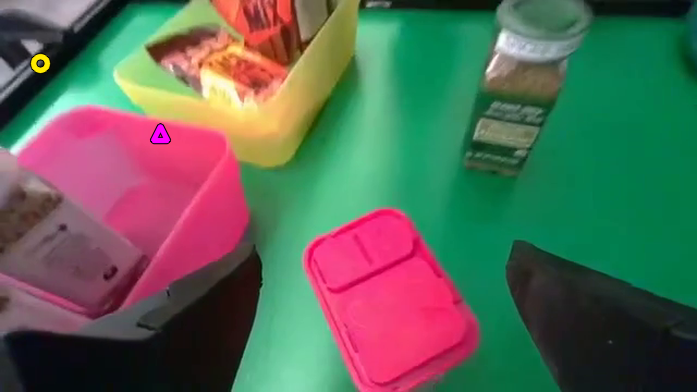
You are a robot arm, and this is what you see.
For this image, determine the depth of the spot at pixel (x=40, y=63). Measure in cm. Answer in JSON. {"estimate_cm": 36.1}
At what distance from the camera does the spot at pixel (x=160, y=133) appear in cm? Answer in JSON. {"estimate_cm": 22.0}
